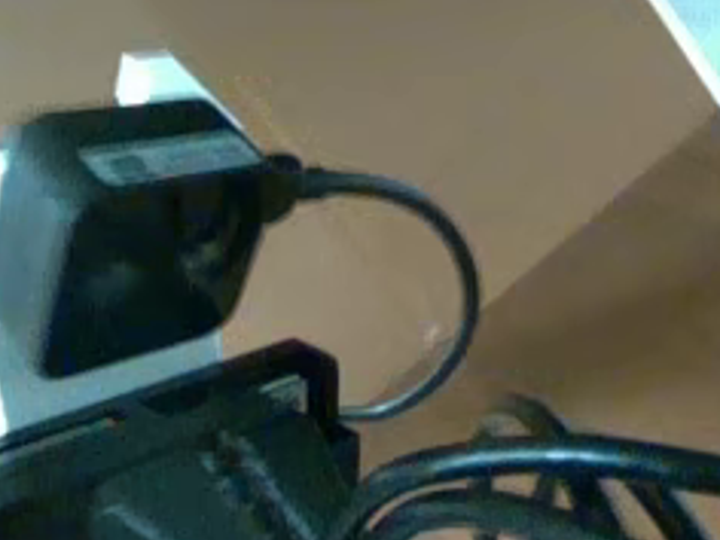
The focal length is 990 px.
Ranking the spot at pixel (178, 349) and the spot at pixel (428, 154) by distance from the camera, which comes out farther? spot at pixel (428, 154)
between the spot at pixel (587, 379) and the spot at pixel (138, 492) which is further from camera spot at pixel (587, 379)
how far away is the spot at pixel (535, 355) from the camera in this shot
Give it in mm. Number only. 960
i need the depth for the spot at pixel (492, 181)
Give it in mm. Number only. 1065
